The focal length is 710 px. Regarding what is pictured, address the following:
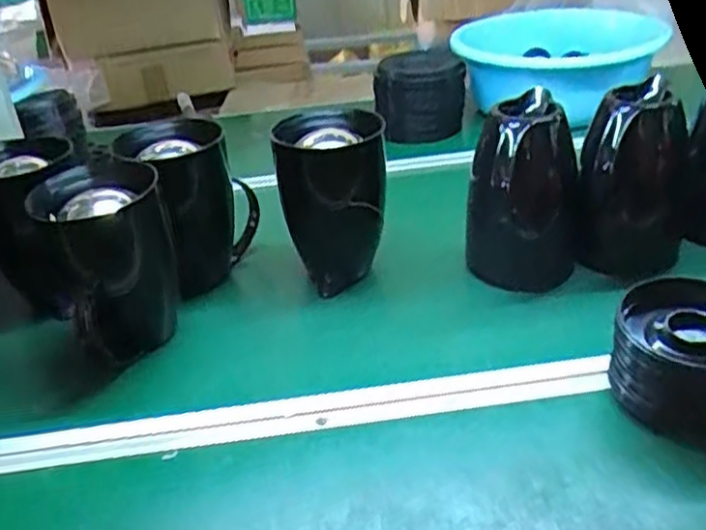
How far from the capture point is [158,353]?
0.789 meters

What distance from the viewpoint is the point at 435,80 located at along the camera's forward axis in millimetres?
1293

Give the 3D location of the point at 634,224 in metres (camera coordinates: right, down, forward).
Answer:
(0.334, -0.048, 0.846)

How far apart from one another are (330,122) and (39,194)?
34.9 centimetres

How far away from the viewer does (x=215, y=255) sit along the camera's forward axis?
1.054 metres

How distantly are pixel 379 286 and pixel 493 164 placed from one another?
202mm

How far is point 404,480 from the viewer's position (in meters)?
0.600

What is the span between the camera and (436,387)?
27.09 inches

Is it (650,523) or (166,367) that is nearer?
(650,523)

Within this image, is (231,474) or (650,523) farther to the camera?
(231,474)

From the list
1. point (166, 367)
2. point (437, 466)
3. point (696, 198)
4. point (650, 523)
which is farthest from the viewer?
point (696, 198)

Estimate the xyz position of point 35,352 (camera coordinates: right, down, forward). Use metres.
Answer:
(-0.372, 0.102, 0.834)

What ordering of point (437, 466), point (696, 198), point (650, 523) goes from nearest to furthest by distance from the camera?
1. point (650, 523)
2. point (437, 466)
3. point (696, 198)

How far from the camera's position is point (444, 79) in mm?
1298

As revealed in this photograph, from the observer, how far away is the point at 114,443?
661 millimetres

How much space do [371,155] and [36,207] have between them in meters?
0.368

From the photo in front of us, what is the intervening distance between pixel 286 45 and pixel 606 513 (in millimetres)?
2328

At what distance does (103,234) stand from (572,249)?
531 mm

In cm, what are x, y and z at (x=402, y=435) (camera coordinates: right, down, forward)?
(4.5, 15.4, 64.3)

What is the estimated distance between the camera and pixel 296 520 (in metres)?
0.573

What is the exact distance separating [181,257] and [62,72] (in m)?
0.771

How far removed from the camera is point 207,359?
0.796 metres
